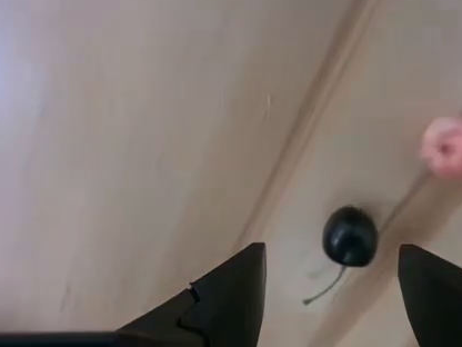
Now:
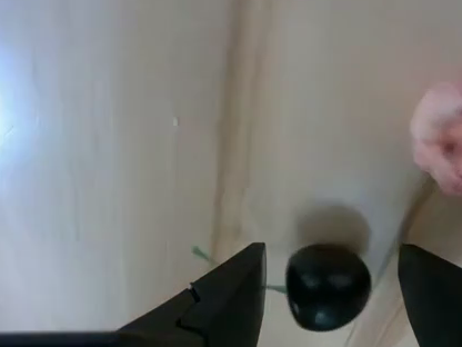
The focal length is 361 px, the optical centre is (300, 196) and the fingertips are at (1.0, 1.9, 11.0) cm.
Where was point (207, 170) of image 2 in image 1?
[276, 144]
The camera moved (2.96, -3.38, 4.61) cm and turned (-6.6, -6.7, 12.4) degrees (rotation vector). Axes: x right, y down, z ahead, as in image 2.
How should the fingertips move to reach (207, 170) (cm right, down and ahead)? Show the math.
In image 1: (276, 144)
Lens distortion: small
With the camera's turn undone = (276, 144) rotated by (6.6, 6.7, -12.4) degrees = (303, 103)
Shift in x = 303 - 207 = 96 px
Pixels from centre = 303 - 300 = 3 px
Depth = (focal length * move right - pixels from centre * move ahead) / shift = (361 * 2.96 - 3 * 4.61) / 96 = (1068.56 - 13.83) / 96 = 1054.73 / 96 = 11.0 cm
Right of the camera = (x - centre x) * depth / focal length = (207 - 300) * 11.0 / 361 = -2.8 cm
Down from the camera = (y - centre y) * depth / focal length = (170 - 196) * 11.0 / 361 = -0.8 cm
Offset = (right, down, depth) - fingertips = (-2.8, -0.8, 11.0) - (1.0, 1.9, 11.0) = (-3.8, -2.7, 0.0) cm
Would closing now pinch that exact spot? no
